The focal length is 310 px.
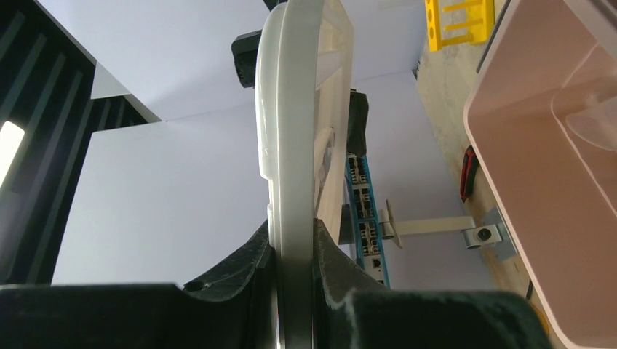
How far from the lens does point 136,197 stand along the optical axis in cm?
102.0

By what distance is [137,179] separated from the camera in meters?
1.051

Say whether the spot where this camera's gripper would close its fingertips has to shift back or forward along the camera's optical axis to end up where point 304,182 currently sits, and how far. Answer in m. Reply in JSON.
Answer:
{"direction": "back", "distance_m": 0.047}

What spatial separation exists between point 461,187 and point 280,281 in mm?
749

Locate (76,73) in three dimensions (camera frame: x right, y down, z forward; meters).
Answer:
(-1.968, -0.848, 2.584)

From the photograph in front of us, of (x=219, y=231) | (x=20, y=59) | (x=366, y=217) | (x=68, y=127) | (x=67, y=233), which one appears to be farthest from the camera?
(x=68, y=127)

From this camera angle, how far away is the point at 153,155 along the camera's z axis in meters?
1.089

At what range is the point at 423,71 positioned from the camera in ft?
2.994

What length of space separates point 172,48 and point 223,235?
563 mm

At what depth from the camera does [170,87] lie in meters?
1.034

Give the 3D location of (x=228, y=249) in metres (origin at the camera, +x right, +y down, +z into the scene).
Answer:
(-0.243, 0.213, 0.903)

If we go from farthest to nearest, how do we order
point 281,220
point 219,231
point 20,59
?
1. point 20,59
2. point 219,231
3. point 281,220

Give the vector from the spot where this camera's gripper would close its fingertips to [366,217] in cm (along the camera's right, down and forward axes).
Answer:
(10.4, 5.0, 41.6)

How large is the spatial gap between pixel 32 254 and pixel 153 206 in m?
1.711

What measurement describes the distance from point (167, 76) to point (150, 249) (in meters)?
0.540

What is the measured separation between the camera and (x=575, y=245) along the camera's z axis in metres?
0.333

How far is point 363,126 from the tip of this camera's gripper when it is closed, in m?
0.257

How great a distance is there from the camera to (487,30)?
55.4 cm

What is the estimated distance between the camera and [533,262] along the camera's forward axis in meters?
0.332

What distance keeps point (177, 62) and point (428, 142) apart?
80.5cm

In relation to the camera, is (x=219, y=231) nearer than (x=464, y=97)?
No

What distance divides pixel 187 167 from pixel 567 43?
3.279ft

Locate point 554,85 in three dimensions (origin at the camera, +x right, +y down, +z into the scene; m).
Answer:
(0.289, -0.108, 0.370)

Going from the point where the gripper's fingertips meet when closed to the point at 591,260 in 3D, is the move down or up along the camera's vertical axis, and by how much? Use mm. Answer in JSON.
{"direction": "down", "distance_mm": 64}

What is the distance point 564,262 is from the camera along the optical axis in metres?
0.327

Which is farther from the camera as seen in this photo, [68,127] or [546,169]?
[68,127]

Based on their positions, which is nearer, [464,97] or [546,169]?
[546,169]
